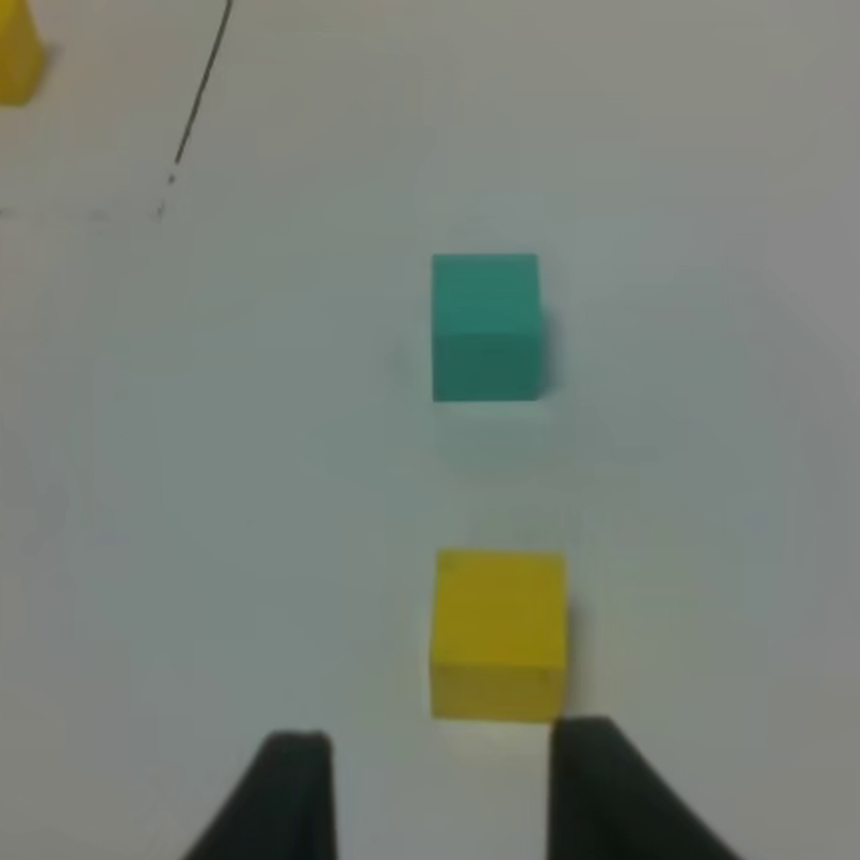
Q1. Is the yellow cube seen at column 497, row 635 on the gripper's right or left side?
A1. right

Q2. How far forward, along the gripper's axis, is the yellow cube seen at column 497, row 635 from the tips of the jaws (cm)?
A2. 20.0

